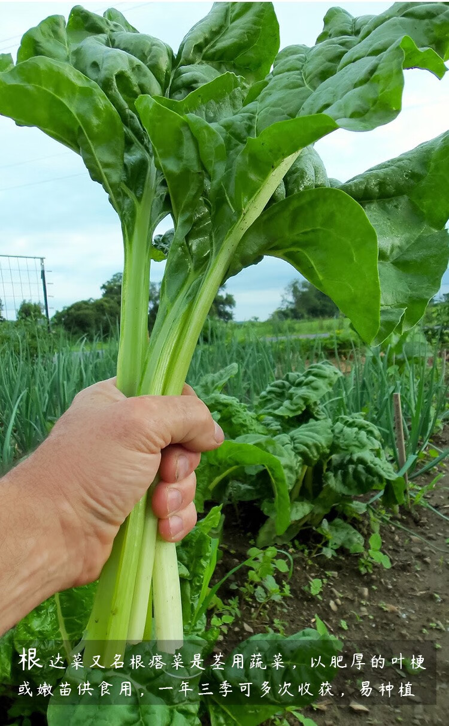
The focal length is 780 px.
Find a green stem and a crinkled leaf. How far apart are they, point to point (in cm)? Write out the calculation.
Green stem: pixel (173, 377), depth: about 53.7 cm
Crinkled leaf: pixel (175, 160), depth: about 50.7 cm
Offset across the image: about 14.1 cm
Depth offset = 53.7 - 50.7 = 3.0 cm
Total distance = sqrt(offset across the image^2 + depth offset^2) = sqrt(14.1^2 + 3.0^2) = 14.4 cm
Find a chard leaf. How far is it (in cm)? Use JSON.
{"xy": [322, 250], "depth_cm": 50.6}
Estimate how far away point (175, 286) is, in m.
0.54
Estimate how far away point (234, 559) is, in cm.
77.8
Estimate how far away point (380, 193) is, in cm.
54.7
